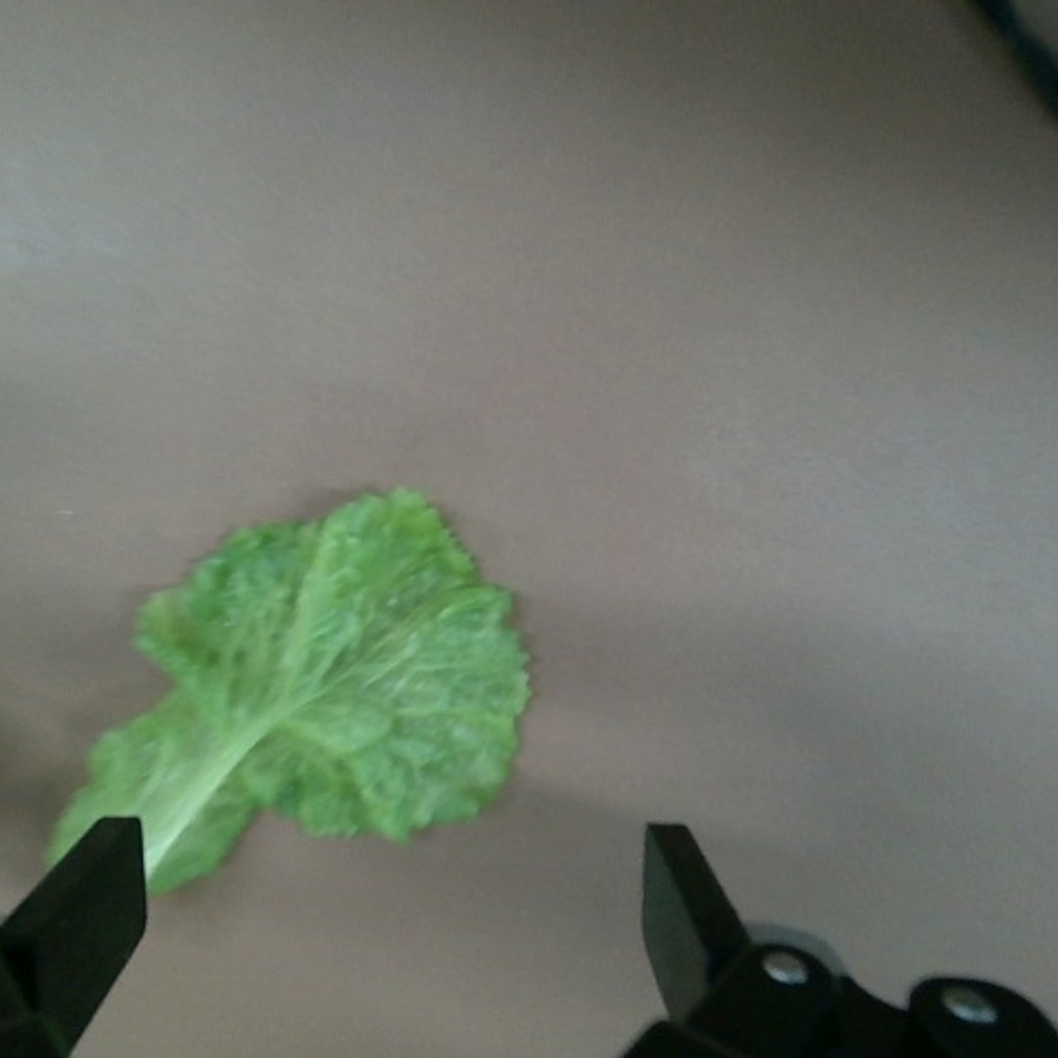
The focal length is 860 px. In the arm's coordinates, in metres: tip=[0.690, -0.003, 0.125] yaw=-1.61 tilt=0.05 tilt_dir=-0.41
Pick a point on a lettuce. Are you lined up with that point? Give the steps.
Lettuce: pixel (342, 655)
Where the gripper would land: (414, 693)
Gap right in the picture ≈ -0.023 m
Gap up in the picture ≈ 0.014 m
Picture right, in the arm's axes = (cos(yaw), sin(yaw)) = (cos(-1.61), sin(-1.61)) = (-0.039, -0.999)
Picture up, in the arm's axes = (-sin(yaw), cos(yaw)) = (0.999, -0.039)
Move = gap right × picture right + gap up × picture up = -0.023 × (-0.039, -0.999) + 0.014 × (0.999, -0.039) = (0.015, 0.022) m
Target = tip + move = (0.690, -0.003) + (0.015, 0.022) = (0.705, 0.019) m
Length of the move = √(0.015² + 0.022²) = 0.027 m
Lined up (within 0.02 m)? 0.027 ≥ 0.02, so no
